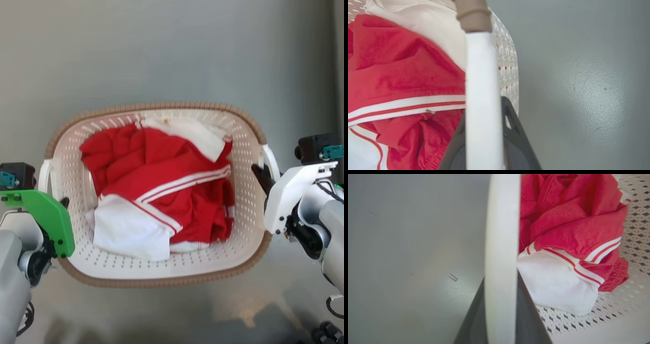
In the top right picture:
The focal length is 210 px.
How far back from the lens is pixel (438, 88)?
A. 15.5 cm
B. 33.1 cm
A

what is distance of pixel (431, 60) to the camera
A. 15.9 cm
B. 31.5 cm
A

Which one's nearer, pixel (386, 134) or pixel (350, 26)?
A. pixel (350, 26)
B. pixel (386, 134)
B

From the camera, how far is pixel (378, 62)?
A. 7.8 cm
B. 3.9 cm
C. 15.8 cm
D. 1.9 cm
C

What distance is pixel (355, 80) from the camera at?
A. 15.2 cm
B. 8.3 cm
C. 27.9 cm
A

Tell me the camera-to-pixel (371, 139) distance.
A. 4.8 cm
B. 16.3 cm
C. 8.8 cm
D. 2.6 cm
B

